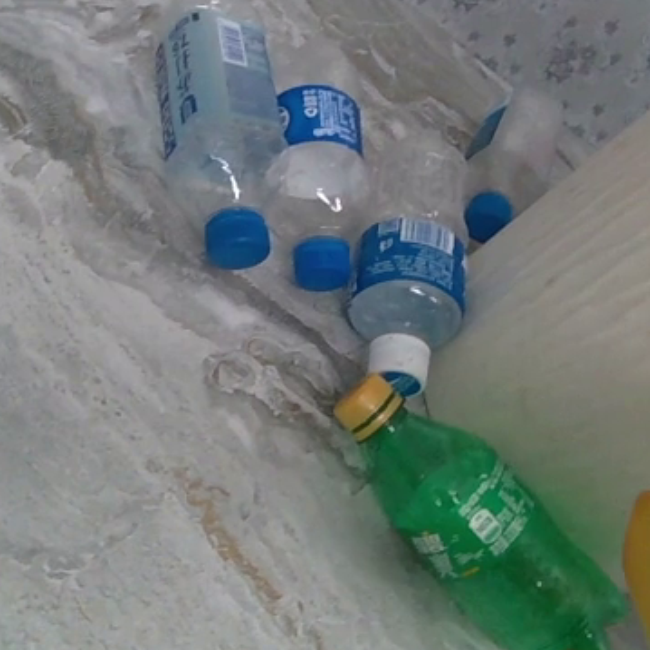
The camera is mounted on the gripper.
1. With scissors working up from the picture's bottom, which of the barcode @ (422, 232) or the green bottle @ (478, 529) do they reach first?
The green bottle.
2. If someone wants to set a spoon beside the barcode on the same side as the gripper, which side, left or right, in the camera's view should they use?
Left.
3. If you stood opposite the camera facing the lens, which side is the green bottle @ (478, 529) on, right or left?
Left.
